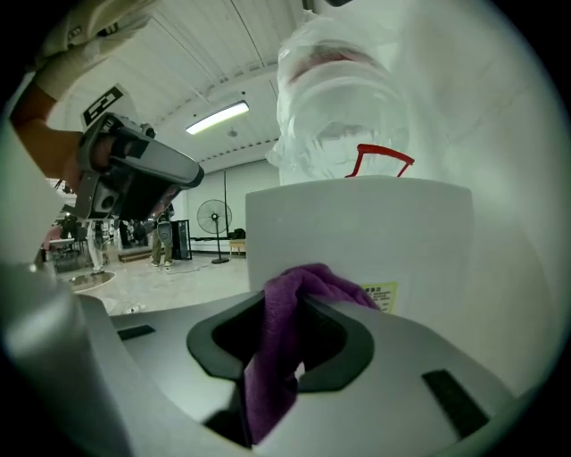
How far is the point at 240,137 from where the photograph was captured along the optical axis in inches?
110.37

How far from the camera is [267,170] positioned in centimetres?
343.6

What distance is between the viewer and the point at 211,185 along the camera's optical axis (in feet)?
12.52

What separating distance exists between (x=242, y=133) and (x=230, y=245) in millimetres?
2675

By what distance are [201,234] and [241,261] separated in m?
2.17

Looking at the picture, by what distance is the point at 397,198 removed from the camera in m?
0.11

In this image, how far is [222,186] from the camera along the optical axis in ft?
12.27

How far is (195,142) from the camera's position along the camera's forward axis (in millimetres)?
2570

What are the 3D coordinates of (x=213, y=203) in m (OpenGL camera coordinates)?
(-1.701, 0.516, -2.806)

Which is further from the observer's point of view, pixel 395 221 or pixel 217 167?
pixel 217 167

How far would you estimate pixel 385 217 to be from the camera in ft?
0.37

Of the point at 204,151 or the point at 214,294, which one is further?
the point at 204,151

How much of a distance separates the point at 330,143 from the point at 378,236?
16.5cm

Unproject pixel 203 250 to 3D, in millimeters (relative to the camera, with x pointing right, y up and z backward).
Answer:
(-2650, -750, -3774)

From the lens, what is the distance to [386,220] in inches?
4.45

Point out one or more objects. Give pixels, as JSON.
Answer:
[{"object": "purple cloth", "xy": [272, 376]}, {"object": "white dispenser", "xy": [375, 233]}, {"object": "clear bottle", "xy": [343, 107]}]

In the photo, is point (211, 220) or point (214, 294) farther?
point (211, 220)

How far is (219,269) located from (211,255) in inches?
55.46
